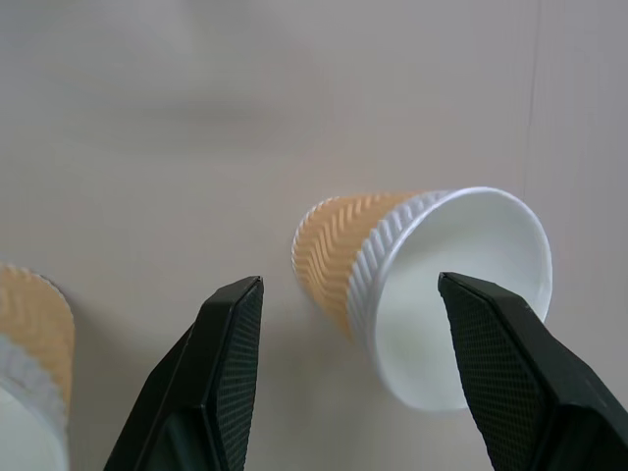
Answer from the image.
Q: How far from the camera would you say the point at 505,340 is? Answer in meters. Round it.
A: 0.07 meters
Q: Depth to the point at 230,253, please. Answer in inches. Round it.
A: 7 inches
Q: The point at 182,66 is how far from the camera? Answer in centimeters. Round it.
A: 15 centimeters
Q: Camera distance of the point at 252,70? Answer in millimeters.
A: 166 millimeters
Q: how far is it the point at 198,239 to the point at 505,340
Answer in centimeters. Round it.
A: 13 centimeters
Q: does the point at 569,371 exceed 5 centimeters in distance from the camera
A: Yes
